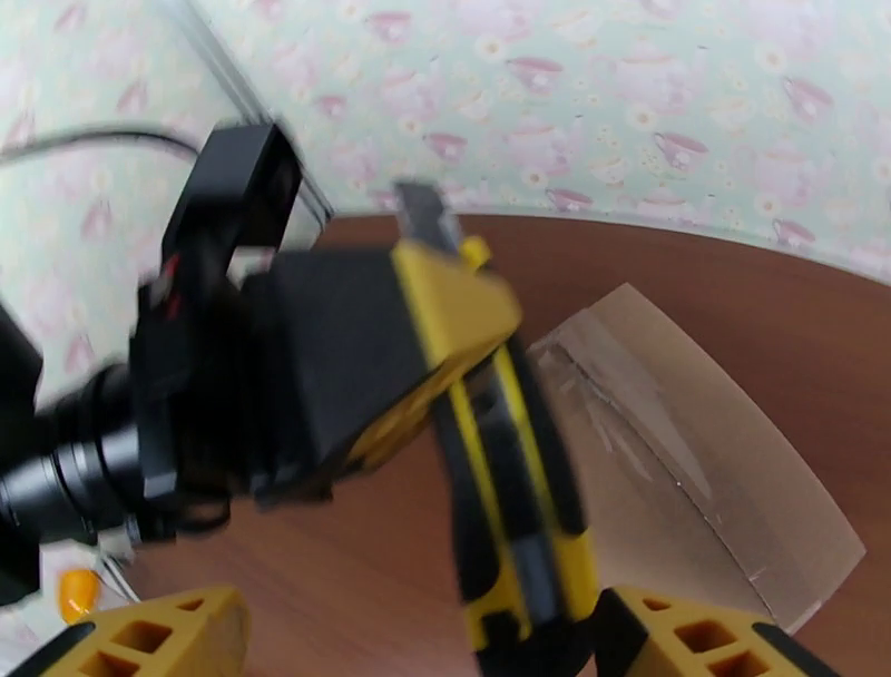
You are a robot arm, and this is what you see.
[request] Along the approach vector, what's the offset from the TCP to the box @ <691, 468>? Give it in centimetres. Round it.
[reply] Close to 10 cm.
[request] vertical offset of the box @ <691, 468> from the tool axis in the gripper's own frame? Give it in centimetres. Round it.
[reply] You'd move 5 cm down.
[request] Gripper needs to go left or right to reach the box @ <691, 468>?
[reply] Right for the box @ <691, 468>.
